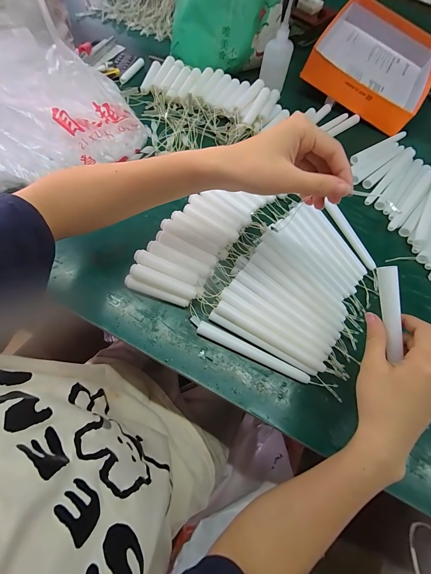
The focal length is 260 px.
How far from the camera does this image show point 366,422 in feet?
0.727

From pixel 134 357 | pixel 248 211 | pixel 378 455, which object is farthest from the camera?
pixel 134 357

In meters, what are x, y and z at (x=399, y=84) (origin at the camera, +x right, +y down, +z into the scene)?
(0.405, -0.447, 0.572)

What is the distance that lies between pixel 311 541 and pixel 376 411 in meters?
0.133

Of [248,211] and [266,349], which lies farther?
[248,211]

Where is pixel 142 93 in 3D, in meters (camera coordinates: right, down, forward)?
(-0.150, -0.399, 0.534)

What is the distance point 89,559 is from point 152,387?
399 mm

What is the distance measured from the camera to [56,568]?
0.490 feet

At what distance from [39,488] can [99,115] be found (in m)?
0.499

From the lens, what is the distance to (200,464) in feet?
1.555

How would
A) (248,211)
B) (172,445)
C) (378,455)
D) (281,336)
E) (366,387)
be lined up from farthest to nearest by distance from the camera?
(172,445)
(248,211)
(281,336)
(366,387)
(378,455)

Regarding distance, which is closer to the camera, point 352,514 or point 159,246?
point 352,514

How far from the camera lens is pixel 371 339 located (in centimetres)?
25.1

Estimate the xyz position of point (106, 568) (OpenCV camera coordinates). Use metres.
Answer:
(-0.071, 0.185, 0.171)

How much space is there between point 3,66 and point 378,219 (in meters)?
0.657

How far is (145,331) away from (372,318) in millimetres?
260

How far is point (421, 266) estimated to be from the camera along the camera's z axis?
399 millimetres

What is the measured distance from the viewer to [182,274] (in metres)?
0.343

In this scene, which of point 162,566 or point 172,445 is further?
point 172,445

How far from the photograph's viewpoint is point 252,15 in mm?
458

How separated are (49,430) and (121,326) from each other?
0.136m

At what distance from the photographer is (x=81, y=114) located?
424 millimetres

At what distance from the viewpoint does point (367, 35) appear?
2.008 ft
